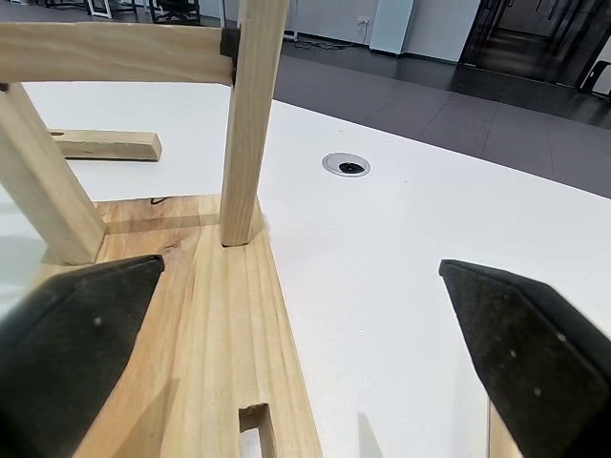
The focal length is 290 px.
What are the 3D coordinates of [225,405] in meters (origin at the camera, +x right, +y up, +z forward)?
(-0.035, -0.071, 0.128)

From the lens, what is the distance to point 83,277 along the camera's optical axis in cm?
6.6

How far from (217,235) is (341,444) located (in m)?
0.148

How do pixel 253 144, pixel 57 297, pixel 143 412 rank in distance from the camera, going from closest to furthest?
1. pixel 57 297
2. pixel 143 412
3. pixel 253 144

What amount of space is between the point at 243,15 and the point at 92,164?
0.254m

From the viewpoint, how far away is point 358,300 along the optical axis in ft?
0.663

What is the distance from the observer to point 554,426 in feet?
0.175

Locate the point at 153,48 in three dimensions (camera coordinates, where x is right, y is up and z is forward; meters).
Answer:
(-0.072, 0.094, 0.138)

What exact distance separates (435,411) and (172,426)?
0.129 metres

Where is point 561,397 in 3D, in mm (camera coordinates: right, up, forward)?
(47, -28, 52)

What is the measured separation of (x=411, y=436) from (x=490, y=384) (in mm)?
93

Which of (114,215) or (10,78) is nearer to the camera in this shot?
(10,78)

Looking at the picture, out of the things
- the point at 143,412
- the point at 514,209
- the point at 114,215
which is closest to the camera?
the point at 143,412

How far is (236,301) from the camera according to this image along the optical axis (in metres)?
0.168

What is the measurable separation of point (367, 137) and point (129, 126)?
31.6 cm

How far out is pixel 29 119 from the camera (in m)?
0.150

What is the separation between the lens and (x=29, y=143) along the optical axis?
149 millimetres

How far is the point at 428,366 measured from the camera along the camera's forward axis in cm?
17.1

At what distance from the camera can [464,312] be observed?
84 mm

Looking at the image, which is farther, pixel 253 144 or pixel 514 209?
pixel 514 209

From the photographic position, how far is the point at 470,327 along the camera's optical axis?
81mm

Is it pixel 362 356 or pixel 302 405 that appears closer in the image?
pixel 302 405

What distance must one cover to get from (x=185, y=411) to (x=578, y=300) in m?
0.278
